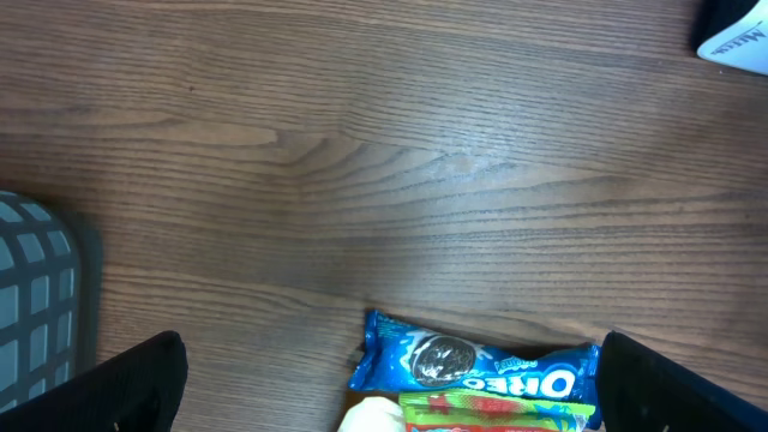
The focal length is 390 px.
(1) Left or right of the gripper: the grey gridded bin at (41, 263)? Return JSON.
Solution: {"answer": "left"}
(2) Please give the horizontal and the vertical move that line up the jaws with the snack pouch at (417, 360). (in inches) Round it. Return JSON. Use signs: + is right and up.
Solution: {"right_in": 1, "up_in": -6}
(3) How far ahead of the fingertips is the grey gridded bin at (41, 263), measured along the gripper's pointing direction in inches? Round it. Return JSON.
Solution: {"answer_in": 5}
